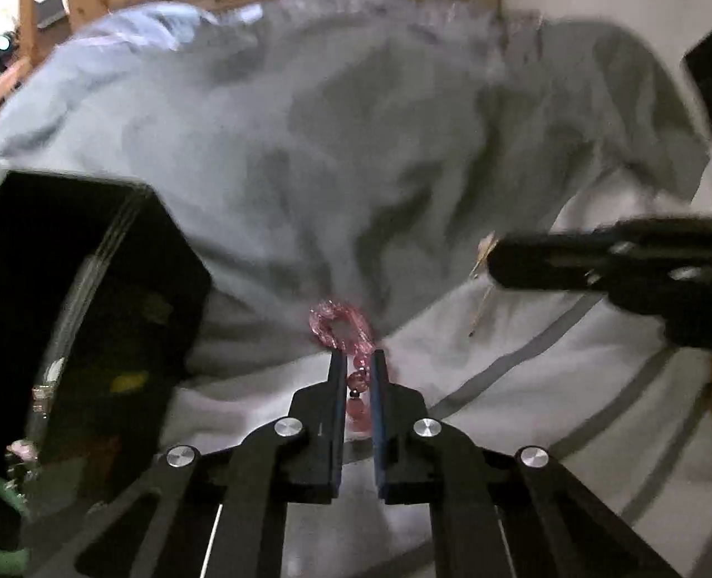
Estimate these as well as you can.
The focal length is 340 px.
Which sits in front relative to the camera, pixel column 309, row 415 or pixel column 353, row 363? pixel column 309, row 415
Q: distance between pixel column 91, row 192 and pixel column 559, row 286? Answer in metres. 0.167 metres
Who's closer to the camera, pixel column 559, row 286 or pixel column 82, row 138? pixel column 559, row 286
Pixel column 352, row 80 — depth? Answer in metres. 0.195 metres
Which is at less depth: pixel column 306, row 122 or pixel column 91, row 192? pixel column 91, row 192
